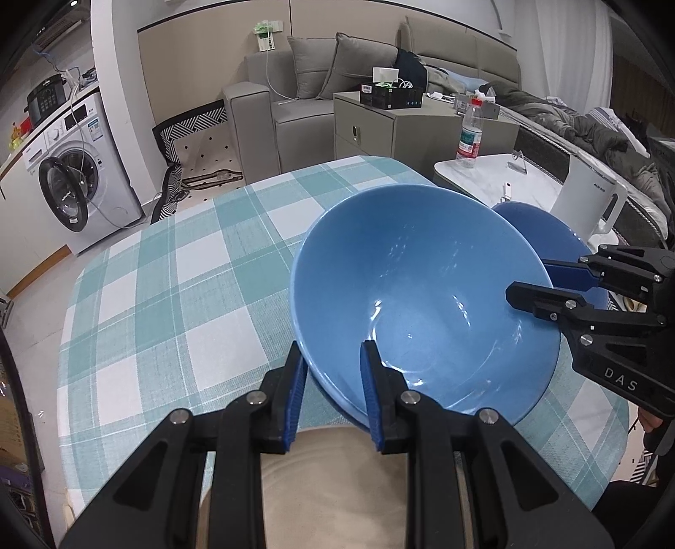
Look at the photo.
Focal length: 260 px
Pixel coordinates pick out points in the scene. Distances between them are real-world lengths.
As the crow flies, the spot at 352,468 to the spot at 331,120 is 131 centimetres.
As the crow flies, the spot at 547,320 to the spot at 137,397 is 36 centimetres.
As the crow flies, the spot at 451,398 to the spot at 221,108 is 197 centimetres.
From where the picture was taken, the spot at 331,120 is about 109 centimetres away.
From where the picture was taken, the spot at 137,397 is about 19 centimetres away.
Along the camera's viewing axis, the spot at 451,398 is 15 centimetres out.
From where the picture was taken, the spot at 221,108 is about 138 centimetres away.
